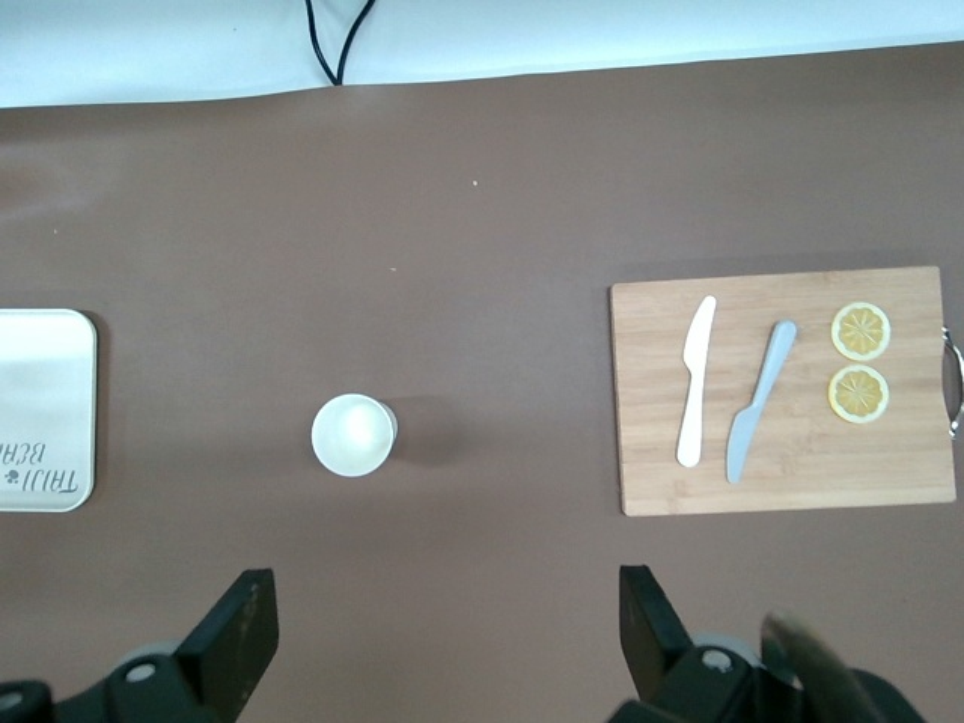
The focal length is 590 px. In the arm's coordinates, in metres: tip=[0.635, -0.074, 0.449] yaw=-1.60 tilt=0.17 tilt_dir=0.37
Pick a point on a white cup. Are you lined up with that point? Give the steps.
White cup: pixel (353, 430)
Spot straight below the gripper: (500, 437)
Error right in the picture ≈ -0.135 m
Error up in the picture ≈ 0.015 m
Picture right, in the arm's axes = (cos(yaw), sin(yaw)) = (cos(-1.60), sin(-1.60)) = (-0.029, -1.000)
Picture up, in the arm's axes = (-sin(yaw), cos(yaw)) = (1.000, -0.029)
Move = error right × picture right + error up × picture up = -0.135 × (-0.029, -1.000) + 0.015 × (1.000, -0.029) = (0.019, 0.135) m
New position = tip + move = (0.635, -0.074) + (0.019, 0.135) = (0.654, 0.061) m
Length of the move = √(0.019² + 0.135²) = 0.136 m
Lined up (within 0.02 m)? 0.136 ≥ 0.02, so no
